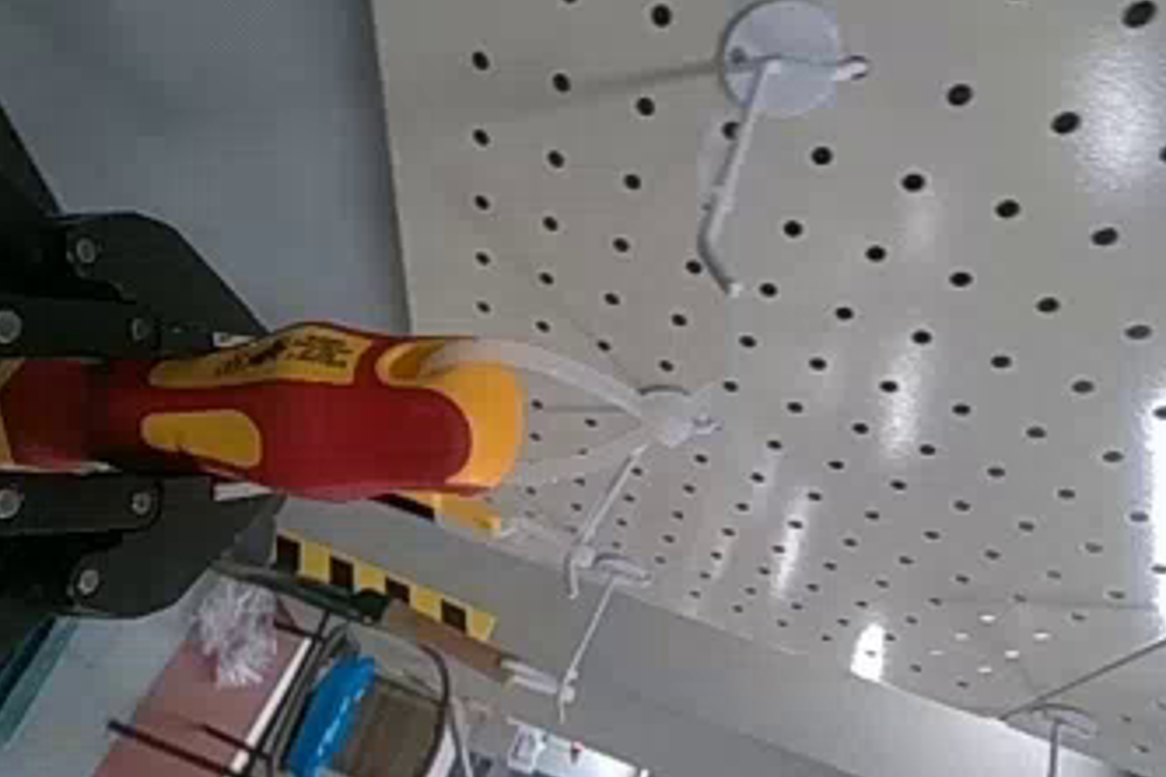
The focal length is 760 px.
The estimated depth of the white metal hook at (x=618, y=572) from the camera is 0.50 m.
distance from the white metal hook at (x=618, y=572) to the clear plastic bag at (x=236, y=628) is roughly 2.44 m
